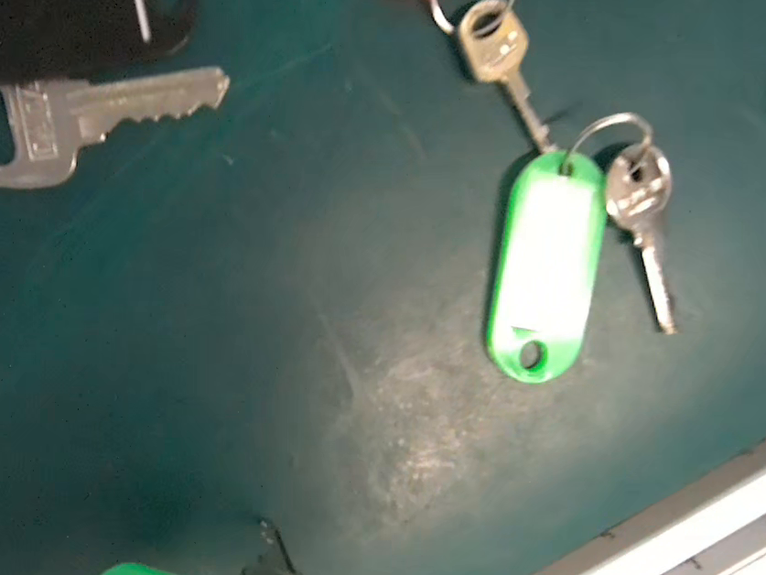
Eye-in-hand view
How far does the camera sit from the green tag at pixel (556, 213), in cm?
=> 13.5 cm
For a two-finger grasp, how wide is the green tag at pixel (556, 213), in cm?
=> 2.2 cm
